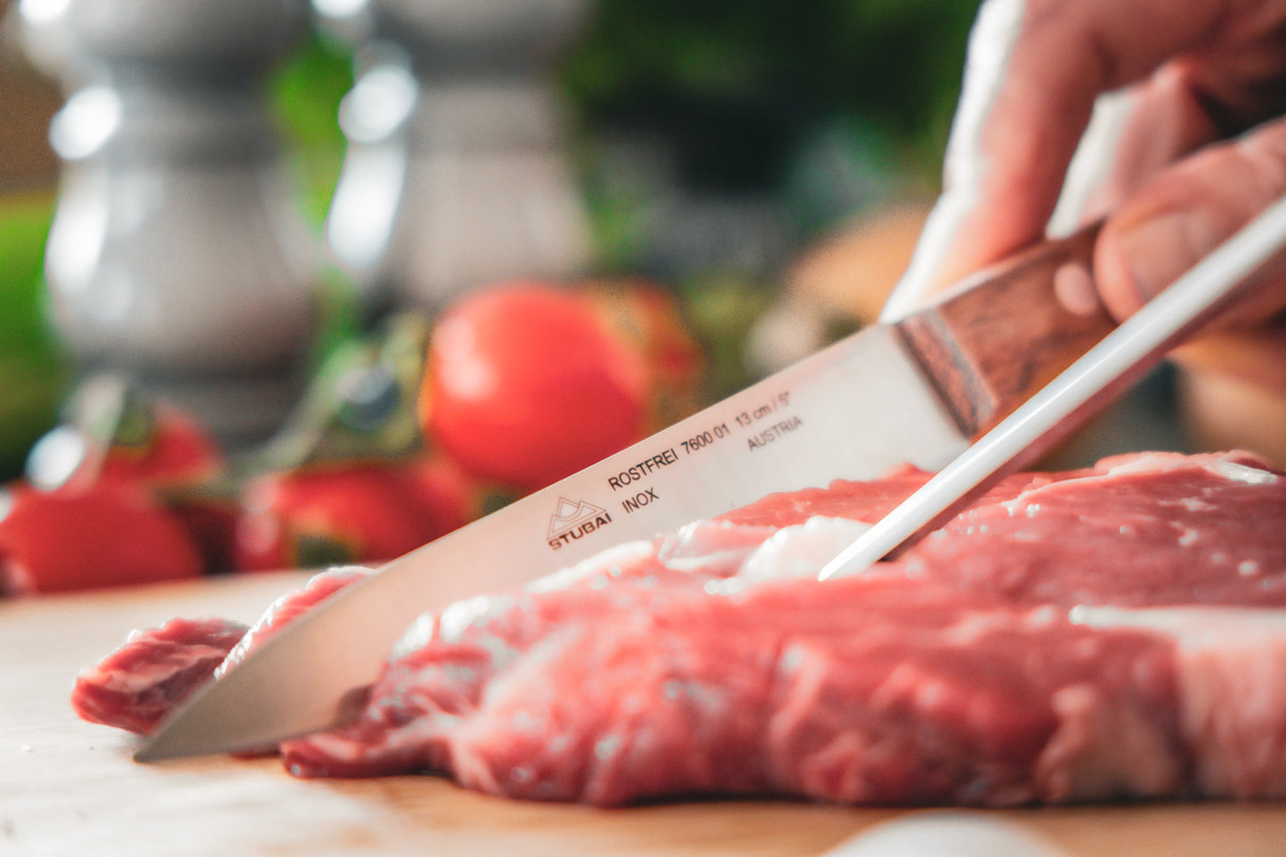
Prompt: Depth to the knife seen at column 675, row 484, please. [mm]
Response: 246 mm

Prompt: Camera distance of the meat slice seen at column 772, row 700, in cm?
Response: 20.9 cm

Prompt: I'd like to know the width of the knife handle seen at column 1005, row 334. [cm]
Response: 2.0 cm

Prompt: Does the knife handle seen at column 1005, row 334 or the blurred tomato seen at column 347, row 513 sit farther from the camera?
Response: the blurred tomato

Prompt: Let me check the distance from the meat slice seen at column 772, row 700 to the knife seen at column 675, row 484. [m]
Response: 0.046 m

